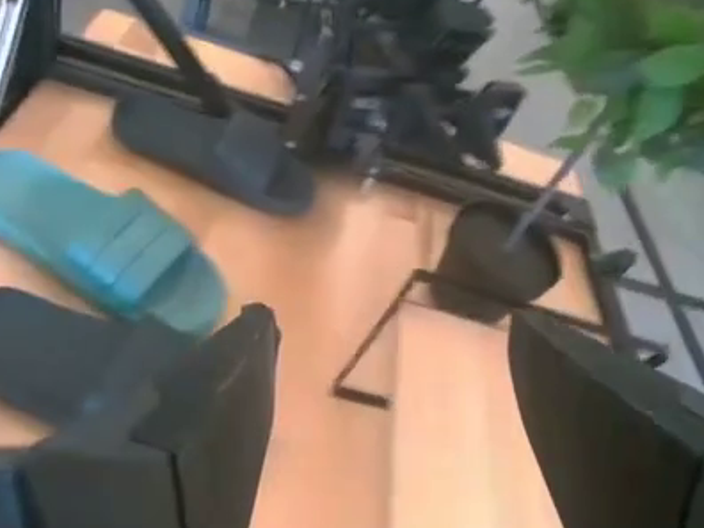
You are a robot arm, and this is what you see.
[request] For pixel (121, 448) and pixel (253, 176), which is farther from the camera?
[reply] Pixel (253, 176).
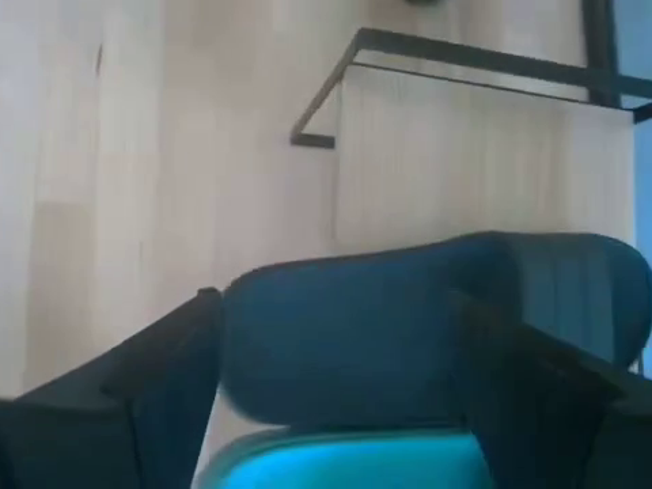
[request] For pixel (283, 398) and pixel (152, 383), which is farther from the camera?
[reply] Pixel (283, 398).
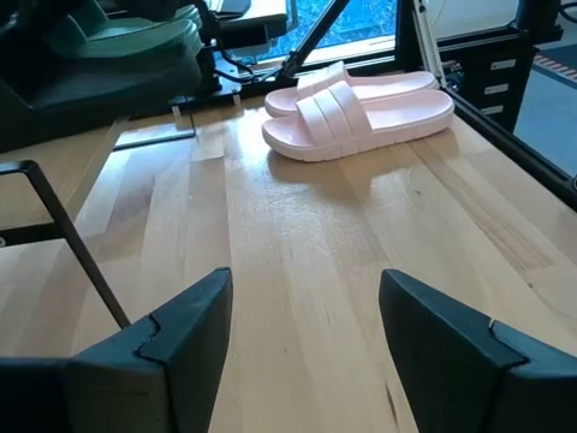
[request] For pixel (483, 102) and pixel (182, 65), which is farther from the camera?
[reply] Pixel (483, 102).
